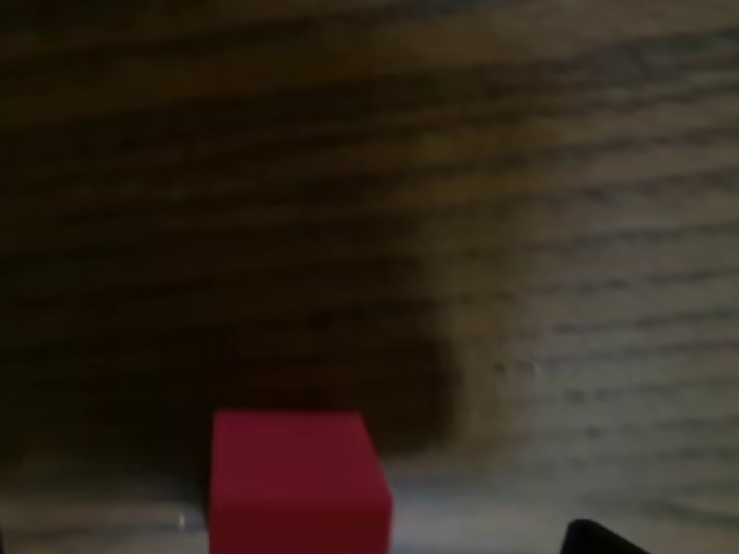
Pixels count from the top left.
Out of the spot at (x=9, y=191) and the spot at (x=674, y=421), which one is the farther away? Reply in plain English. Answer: The spot at (x=674, y=421) sits farther back.
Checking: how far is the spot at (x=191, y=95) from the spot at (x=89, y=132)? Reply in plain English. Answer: ~17 mm
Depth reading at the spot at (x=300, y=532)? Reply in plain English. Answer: The depth is 88 mm.
